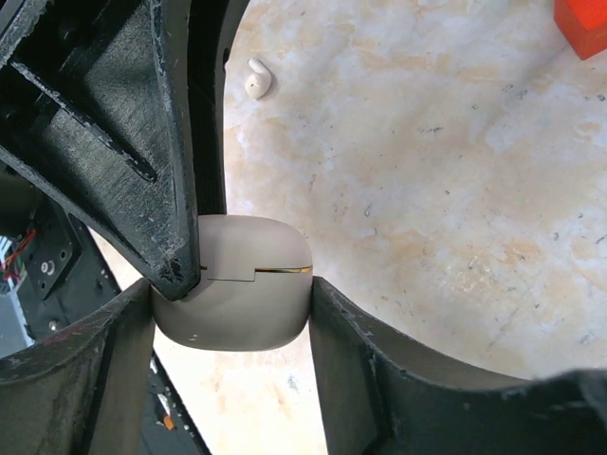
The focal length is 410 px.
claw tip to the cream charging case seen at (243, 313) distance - 1 inch
